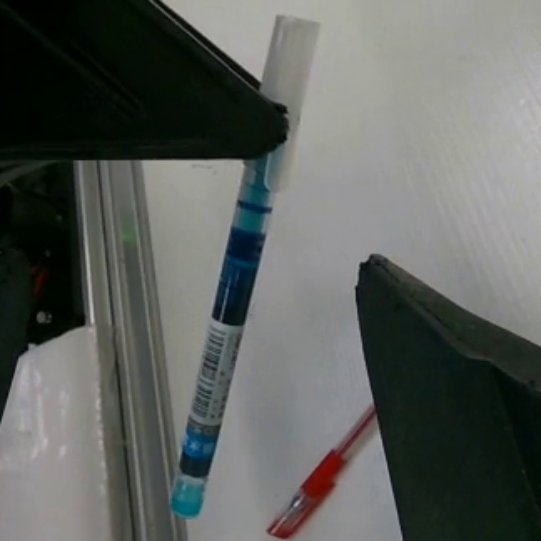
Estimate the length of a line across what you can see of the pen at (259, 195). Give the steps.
Actual size ≈ 14.0 cm
Edge pixels: (189, 516), (298, 19)
Size in pixels = √((298 − 189)² + (516 − 19)²) = 509 px
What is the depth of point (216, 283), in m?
0.474
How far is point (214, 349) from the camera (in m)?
0.176
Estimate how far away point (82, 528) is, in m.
0.473
